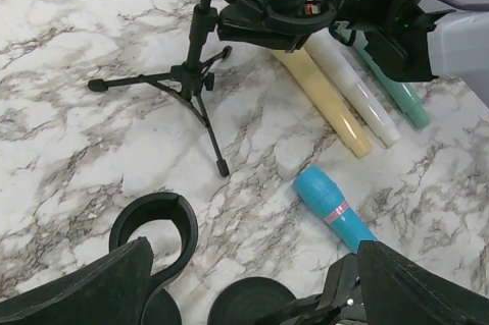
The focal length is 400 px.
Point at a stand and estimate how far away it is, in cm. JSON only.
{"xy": [193, 73], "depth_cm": 45.7}
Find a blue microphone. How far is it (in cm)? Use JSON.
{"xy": [318, 191], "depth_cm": 48.6}
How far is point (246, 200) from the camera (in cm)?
49.7
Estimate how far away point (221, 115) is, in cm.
53.0
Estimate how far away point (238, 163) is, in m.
0.511
